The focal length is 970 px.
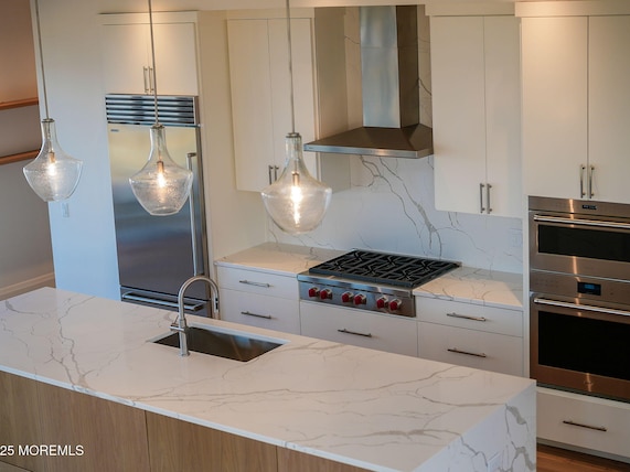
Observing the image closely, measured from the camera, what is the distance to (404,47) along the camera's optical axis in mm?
5565

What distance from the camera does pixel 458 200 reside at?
5.32 m

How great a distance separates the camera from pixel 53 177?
4.08 m

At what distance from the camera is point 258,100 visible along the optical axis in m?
6.04

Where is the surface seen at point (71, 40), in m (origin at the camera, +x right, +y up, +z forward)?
(-1.64, 1.32, 6.53)

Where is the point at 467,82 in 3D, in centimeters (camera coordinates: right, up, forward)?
(81, 82, 514)

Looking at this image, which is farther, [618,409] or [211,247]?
[211,247]

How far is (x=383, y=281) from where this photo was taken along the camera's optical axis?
5.52 meters

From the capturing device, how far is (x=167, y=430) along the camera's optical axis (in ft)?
12.9

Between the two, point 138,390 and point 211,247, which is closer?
point 138,390

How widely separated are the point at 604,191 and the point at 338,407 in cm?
182

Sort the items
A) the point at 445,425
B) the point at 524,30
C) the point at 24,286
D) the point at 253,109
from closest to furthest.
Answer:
1. the point at 445,425
2. the point at 524,30
3. the point at 253,109
4. the point at 24,286

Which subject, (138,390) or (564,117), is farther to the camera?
(564,117)

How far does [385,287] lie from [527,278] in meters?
0.85

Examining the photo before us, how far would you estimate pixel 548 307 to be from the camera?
4943 mm

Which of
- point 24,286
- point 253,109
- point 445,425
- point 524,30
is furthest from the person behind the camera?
point 24,286

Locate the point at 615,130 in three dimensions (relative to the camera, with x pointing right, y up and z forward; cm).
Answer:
(140, 49, 451)

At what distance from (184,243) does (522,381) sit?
2.94 m

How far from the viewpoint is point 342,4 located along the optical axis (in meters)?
5.22

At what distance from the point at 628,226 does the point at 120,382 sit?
96.4 inches

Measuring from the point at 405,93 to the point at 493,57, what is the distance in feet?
2.43

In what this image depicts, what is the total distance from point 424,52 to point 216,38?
1.30m

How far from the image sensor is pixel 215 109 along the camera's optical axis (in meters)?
6.03
